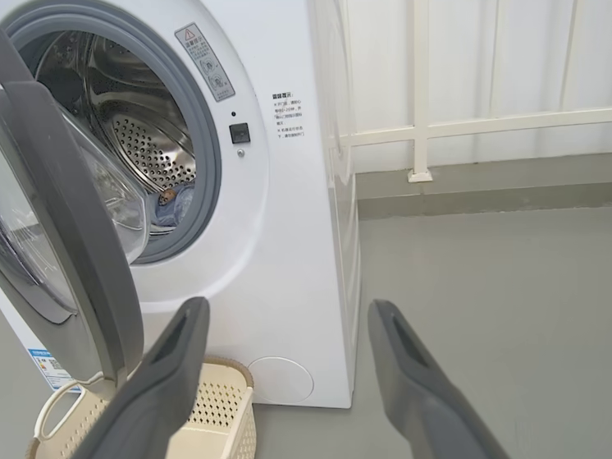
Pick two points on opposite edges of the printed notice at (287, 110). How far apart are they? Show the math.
True span ≈ 4.4 cm
Opposite edges: (285, 92), (290, 137)
Apparent span = √((290 − 285)² + (137 − 92)²) = 45 px
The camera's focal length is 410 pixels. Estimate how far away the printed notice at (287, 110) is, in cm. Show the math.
Depth = focal length × true span / apparent span = 410 × 4.4 / 45 = 40.1 cm
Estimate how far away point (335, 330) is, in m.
0.536
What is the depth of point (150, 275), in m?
0.586
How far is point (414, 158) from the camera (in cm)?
112.9
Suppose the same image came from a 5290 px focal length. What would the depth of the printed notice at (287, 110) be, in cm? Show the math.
Depth = focal length × true span / apparent span = 5290 × 4.4 / 45 = 517.2 cm
